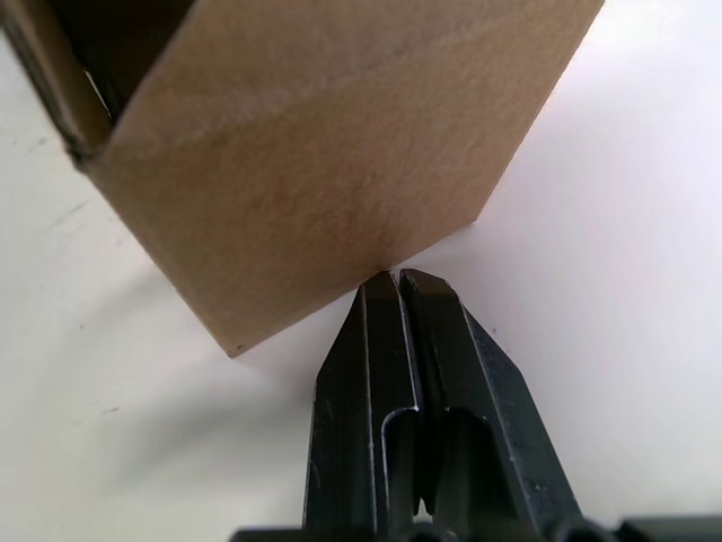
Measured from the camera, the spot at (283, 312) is 3.6 inches away.
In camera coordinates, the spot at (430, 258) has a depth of 4.2 inches.
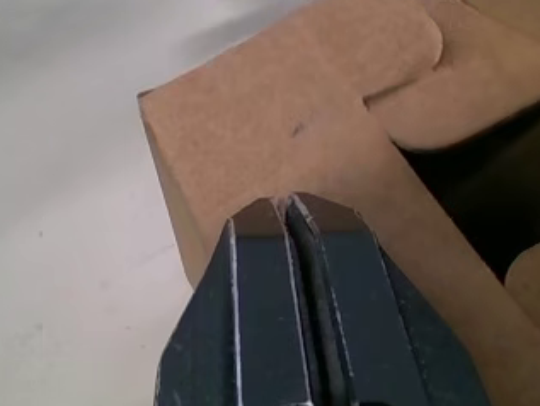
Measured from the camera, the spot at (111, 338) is 6.3 inches away.
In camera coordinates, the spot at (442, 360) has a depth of 2.6 inches.
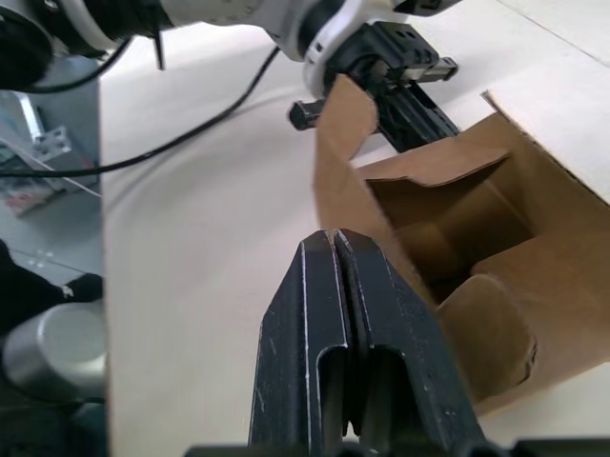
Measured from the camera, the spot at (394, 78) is 7.4 inches away.
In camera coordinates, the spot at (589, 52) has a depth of 11.1 inches.
